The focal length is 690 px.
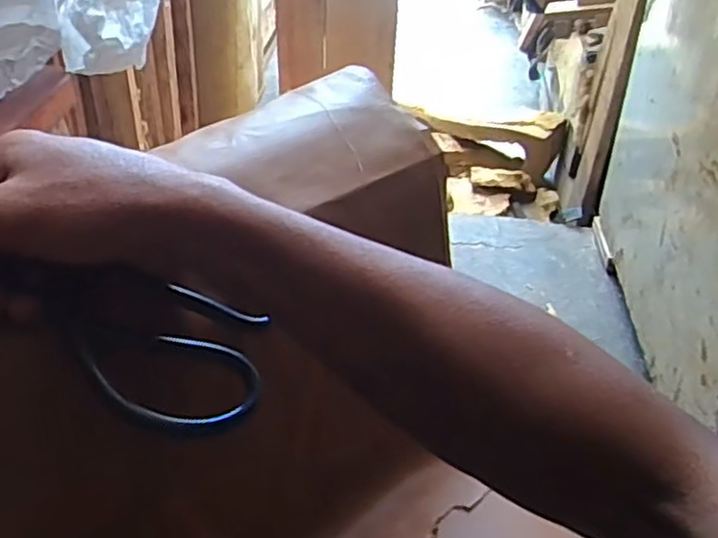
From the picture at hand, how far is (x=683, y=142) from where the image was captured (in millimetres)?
854

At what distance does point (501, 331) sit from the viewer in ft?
0.98

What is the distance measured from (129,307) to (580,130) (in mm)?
1213

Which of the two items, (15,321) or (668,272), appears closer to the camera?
(15,321)

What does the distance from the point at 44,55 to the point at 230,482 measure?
41.7 centimetres

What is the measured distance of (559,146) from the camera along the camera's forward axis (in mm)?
1542

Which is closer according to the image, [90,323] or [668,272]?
[90,323]

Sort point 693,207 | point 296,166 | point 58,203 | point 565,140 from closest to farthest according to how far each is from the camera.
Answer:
point 58,203 < point 296,166 < point 693,207 < point 565,140

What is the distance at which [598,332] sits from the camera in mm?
1094

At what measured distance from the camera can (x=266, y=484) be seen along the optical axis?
0.46 metres

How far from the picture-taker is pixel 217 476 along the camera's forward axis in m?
0.43

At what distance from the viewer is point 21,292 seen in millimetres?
327

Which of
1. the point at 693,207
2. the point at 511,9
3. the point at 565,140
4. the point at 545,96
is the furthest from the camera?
the point at 511,9

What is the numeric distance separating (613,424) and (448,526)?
0.27 metres

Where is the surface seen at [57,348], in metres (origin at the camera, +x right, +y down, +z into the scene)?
(-0.143, 0.037, 0.338)

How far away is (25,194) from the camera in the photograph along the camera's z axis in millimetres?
292

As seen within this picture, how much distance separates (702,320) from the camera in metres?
0.78

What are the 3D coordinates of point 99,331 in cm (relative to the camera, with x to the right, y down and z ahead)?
(-12.9, 3.0, 35.2)

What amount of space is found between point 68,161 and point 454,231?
1011mm

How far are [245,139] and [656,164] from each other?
0.71 metres

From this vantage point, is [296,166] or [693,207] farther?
[693,207]

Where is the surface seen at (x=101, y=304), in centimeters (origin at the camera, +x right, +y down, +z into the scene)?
(-12.8, 1.7, 35.0)

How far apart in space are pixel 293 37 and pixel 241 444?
109.6cm
